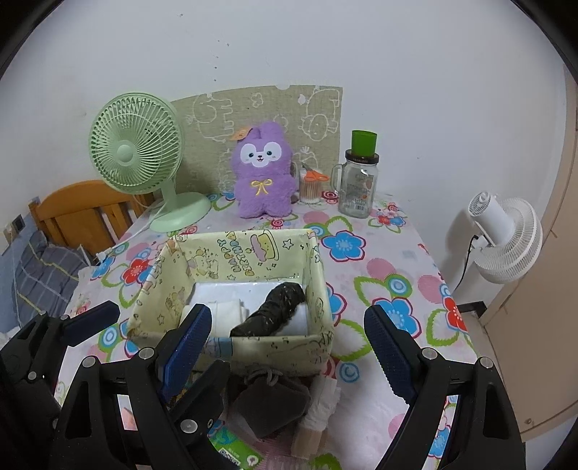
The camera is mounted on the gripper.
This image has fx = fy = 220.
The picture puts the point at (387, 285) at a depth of 13 in.
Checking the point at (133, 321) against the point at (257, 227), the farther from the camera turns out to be the point at (257, 227).
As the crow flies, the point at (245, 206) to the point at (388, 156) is 16 in.
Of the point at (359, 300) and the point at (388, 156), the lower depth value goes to the point at (359, 300).
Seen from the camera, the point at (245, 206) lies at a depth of 19 in.
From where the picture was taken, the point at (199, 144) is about 20 in away.
